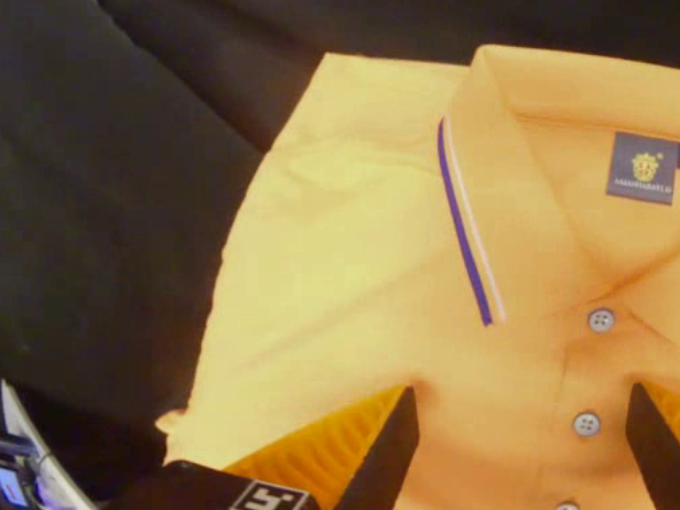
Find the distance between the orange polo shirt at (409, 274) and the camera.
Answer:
15.5 cm
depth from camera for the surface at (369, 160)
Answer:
17.6 cm
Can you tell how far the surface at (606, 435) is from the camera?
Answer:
10.7 cm
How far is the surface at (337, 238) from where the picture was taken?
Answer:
17.1 cm
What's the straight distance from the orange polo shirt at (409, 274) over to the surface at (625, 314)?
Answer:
7.7 cm
